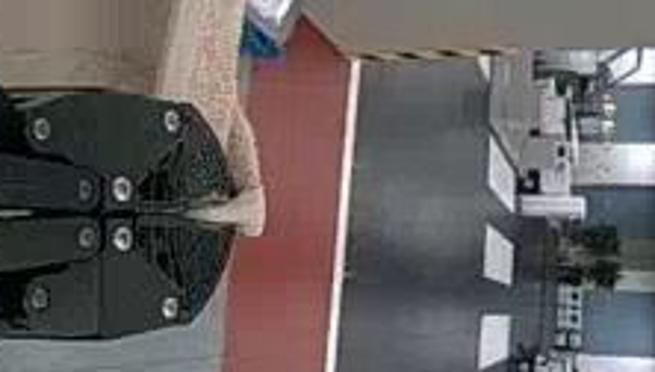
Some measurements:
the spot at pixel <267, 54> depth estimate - 2.26m
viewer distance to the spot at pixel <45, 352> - 1.55m
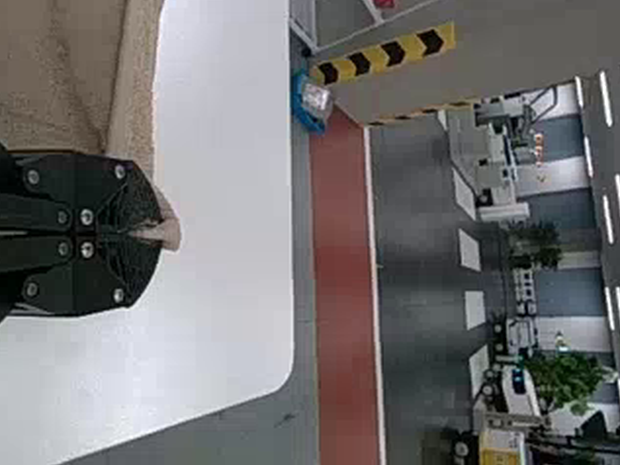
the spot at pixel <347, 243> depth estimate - 2.73m
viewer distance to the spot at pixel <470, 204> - 7.67m
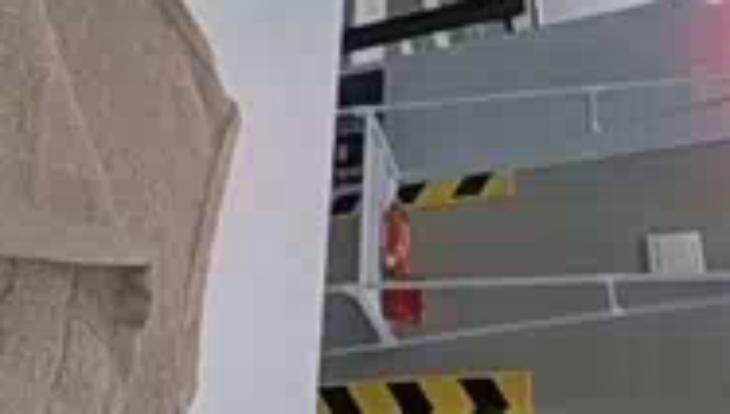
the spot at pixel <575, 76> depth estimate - 2.68m
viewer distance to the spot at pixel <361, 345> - 2.24m
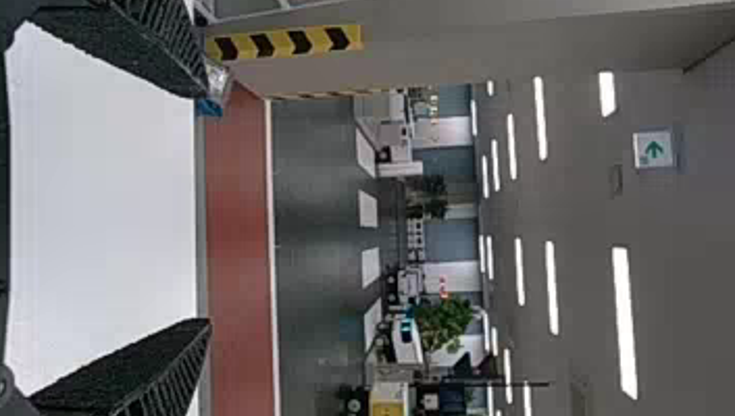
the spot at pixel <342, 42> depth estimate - 2.19m
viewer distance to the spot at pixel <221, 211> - 2.49m
